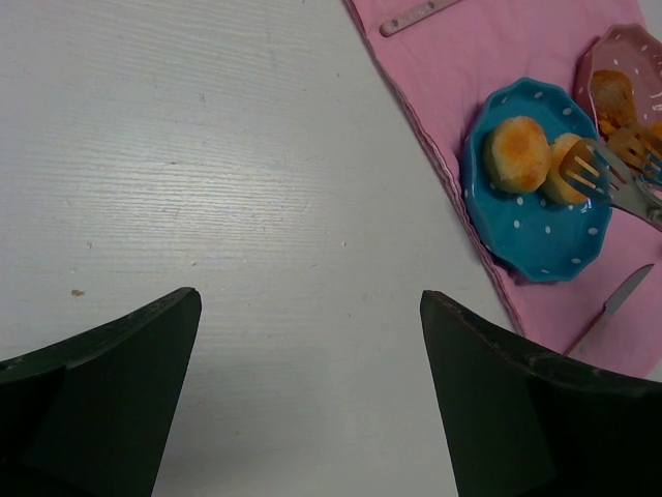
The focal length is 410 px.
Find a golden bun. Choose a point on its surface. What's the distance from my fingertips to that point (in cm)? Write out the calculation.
Where the fingertips would meet: pixel (308, 298), depth ≈ 14.9 cm
Golden bun: pixel (515, 149), depth ≈ 34.5 cm
Ahead = object depth - fingertip depth = 34.5 - 14.9 = 19.6 cm
Right of the fingertips ≈ 17.0 cm
Down from the fingertips ≈ -10.5 cm
Distance = √(ahead² + right² + down²) = √(19.6² + 17.0² + (-10.5)²) = 28.0 cm
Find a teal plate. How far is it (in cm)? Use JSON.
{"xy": [545, 238], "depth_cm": 40.2}
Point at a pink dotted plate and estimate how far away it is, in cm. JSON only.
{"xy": [628, 49], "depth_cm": 48.0}
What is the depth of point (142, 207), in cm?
26.5
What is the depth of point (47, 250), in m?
0.242
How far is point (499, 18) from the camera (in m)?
0.402
